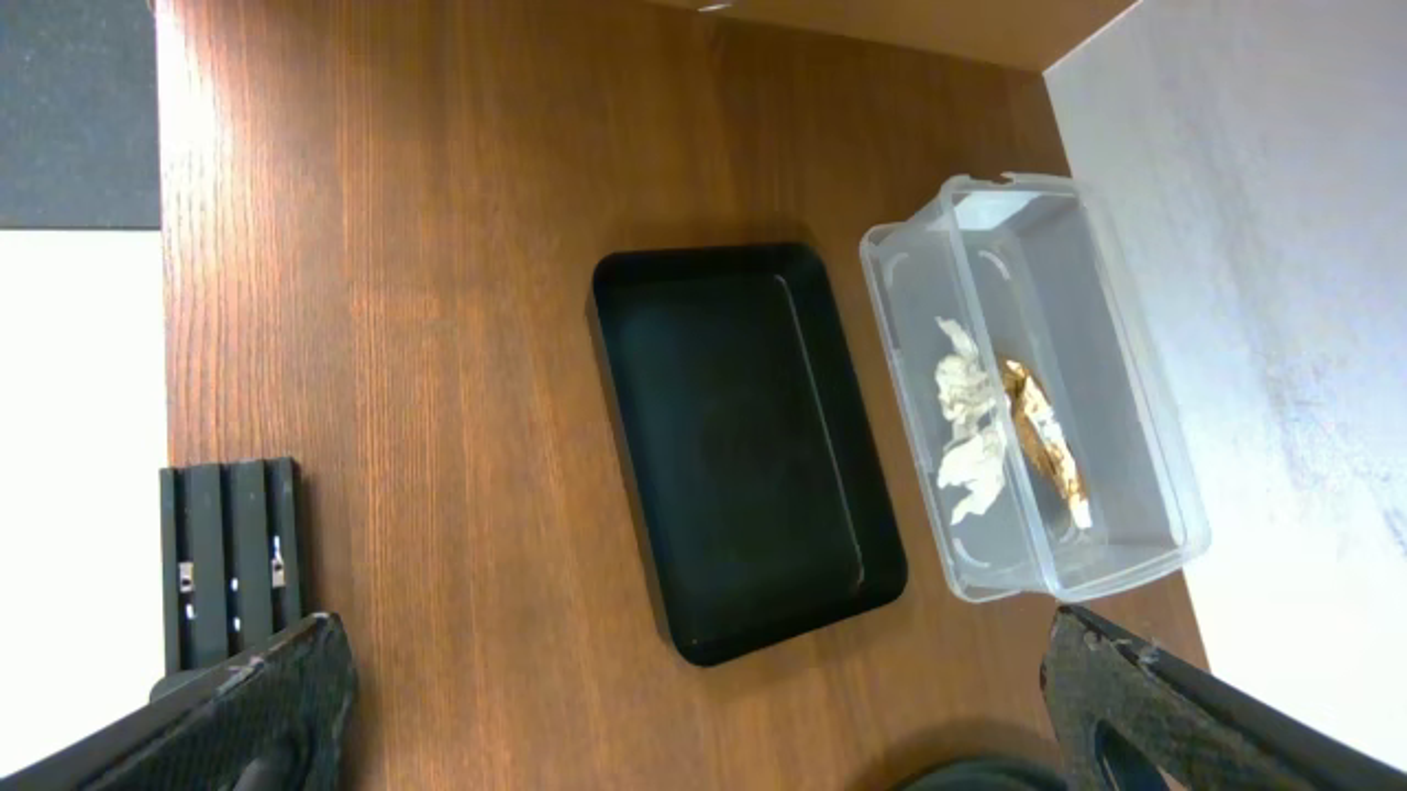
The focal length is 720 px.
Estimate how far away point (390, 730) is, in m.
0.39
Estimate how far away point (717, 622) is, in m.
0.48
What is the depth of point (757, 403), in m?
0.54
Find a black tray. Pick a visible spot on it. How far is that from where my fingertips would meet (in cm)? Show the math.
Where the fingertips would meet: pixel (699, 648), depth ≈ 9.5 cm
Black tray: pixel (748, 442), depth ≈ 52.8 cm
Forward = object depth − fingertip depth = 52.8 − 9.5 = 43.3 cm
Right of the fingertips ≈ 3.2 cm
Down from the fingertips ≈ 0.1 cm
Total distance = √(forward² + right² + down²) = √(43.3² + 3.2² + 0.1²) = 43.4 cm
